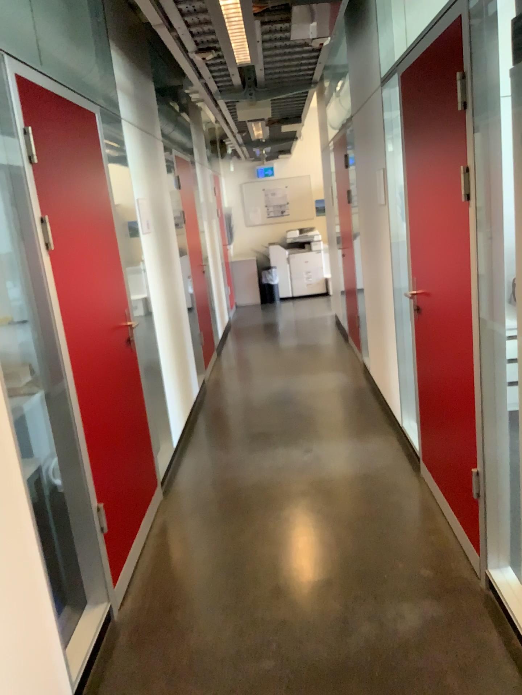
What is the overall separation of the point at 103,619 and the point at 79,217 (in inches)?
65.5

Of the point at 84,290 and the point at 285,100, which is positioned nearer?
the point at 84,290

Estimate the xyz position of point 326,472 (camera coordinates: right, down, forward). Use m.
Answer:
(0.39, 0.79, 3.45)

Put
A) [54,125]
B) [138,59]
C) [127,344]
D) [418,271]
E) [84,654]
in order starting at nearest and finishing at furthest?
[84,654] < [54,125] < [418,271] < [127,344] < [138,59]

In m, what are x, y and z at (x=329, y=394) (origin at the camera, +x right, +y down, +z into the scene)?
(0.57, 0.45, 4.84)

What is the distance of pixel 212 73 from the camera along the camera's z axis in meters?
3.29

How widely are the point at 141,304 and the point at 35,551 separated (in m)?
2.09

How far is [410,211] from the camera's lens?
2717 mm

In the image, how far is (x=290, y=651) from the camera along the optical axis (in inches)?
82.5

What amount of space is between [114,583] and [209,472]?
117 centimetres

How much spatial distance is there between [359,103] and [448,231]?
2077 millimetres

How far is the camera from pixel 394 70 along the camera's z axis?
9.16 feet

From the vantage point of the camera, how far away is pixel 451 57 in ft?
6.63

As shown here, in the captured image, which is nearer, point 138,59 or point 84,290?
point 84,290

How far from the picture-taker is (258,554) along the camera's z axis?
272 centimetres

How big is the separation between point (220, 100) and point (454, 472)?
270cm

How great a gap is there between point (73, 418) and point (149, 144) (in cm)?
246

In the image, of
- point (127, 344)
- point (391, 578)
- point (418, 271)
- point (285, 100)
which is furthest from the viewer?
point (285, 100)

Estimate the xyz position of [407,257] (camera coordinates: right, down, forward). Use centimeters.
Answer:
(74, -41, 293)

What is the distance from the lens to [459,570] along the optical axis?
2406 mm

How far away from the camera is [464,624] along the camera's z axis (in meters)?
2.13

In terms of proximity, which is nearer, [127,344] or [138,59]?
[127,344]

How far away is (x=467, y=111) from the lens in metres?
1.96
